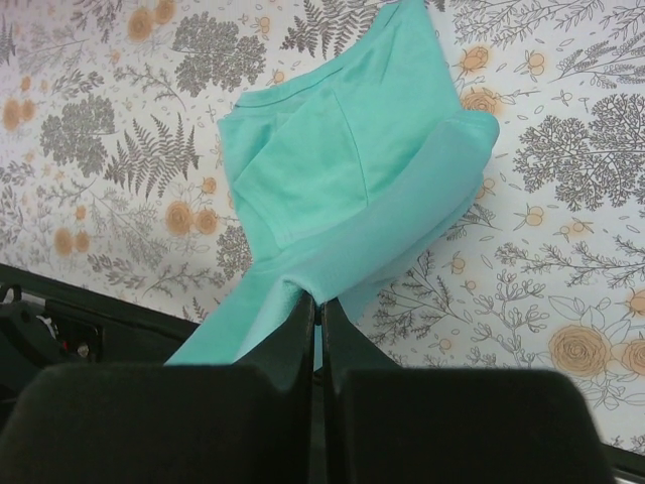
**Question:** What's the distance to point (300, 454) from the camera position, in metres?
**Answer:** 0.061m.

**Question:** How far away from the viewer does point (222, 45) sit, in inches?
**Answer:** 16.5in.

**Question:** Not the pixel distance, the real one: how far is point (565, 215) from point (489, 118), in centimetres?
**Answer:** 9.4cm.

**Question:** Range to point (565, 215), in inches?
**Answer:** 11.6in.

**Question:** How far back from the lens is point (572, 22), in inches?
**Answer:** 11.3in.

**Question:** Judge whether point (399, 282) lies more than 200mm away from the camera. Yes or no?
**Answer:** Yes.

